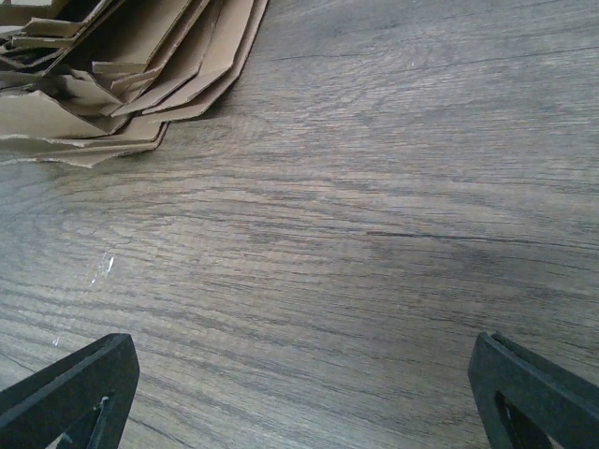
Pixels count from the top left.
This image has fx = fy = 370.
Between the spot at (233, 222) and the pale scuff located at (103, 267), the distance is 11.2 cm.
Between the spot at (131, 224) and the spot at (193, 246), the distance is 6.8 cm.
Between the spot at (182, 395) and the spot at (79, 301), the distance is 12.2 cm.
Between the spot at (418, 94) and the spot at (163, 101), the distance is 19.1 cm.
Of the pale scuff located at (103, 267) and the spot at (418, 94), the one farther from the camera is the pale scuff located at (103, 267).
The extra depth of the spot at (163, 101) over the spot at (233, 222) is 5.1 cm.
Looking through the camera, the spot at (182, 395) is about 19.6 cm away.
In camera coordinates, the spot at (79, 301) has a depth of 26.2 cm.
